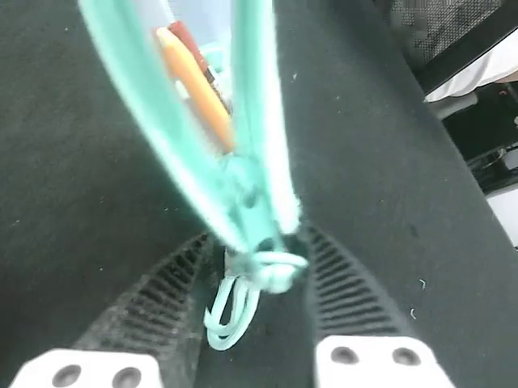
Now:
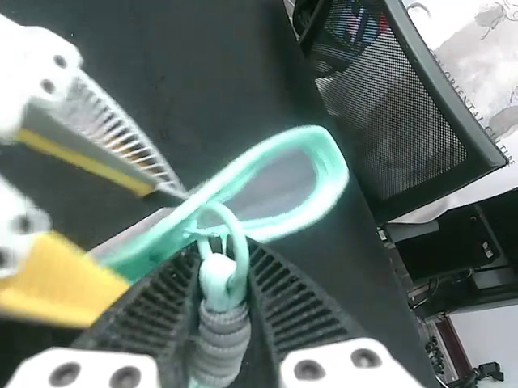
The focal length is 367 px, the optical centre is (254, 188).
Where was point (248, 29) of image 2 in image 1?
out of view
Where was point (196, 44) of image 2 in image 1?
out of view
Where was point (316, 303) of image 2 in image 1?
on the gripper
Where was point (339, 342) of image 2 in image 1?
on the gripper
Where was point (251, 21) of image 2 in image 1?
out of view
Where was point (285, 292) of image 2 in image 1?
on the gripper
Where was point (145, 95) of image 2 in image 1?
out of view
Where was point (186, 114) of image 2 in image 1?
out of view
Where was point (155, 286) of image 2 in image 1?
on the gripper
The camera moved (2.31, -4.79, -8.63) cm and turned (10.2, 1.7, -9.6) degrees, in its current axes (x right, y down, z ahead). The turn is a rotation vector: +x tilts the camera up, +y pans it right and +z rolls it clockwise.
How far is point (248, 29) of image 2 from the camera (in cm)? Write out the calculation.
In image 1: out of view, so can't triangulate
Estimated depth ≈ 57.4 cm
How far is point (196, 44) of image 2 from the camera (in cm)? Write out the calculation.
In image 1: out of view, so can't triangulate
Estimated depth ≈ 49.0 cm
